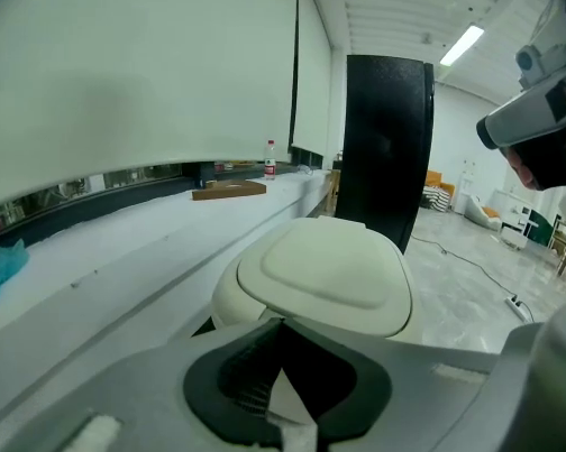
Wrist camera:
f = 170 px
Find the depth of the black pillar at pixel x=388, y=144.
65.6 centimeters
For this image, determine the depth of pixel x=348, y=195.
80.3 centimeters
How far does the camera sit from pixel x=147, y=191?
44.6 centimeters
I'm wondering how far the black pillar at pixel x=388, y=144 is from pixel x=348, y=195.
29.8 centimeters
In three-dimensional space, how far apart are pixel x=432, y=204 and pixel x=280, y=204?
343.3 centimeters
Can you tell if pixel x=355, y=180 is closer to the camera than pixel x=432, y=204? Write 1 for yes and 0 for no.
1
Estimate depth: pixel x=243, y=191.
55.4 centimeters
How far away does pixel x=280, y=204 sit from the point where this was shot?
73.4 centimeters
